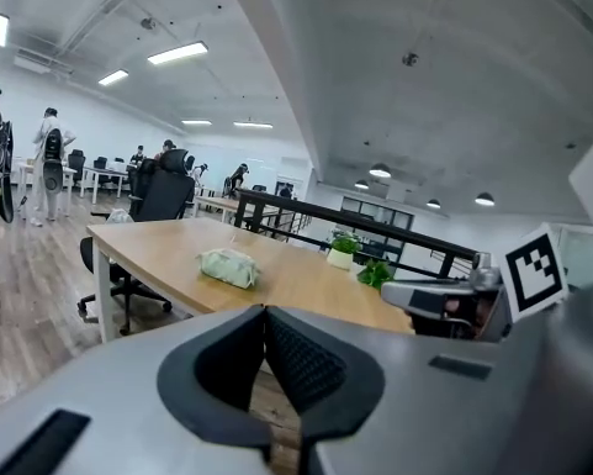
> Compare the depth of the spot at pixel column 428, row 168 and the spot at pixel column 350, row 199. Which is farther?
the spot at pixel column 350, row 199
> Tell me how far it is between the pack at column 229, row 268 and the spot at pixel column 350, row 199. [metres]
6.82 m
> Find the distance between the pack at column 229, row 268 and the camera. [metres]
0.47 m
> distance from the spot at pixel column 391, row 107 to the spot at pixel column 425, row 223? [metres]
4.62 m
